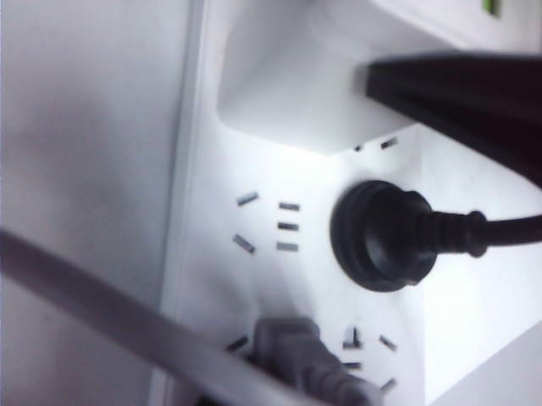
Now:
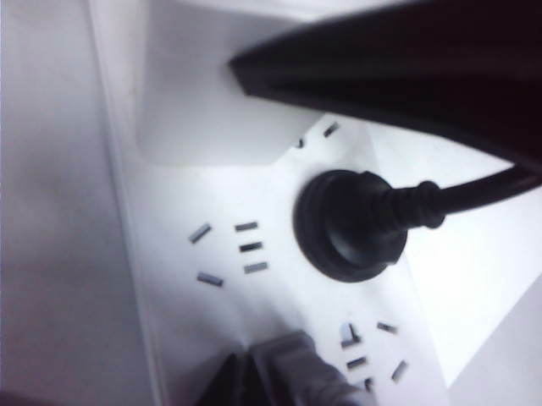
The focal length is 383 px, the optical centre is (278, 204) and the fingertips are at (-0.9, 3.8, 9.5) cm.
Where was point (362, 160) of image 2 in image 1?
[409, 179]
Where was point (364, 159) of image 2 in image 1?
[412, 179]
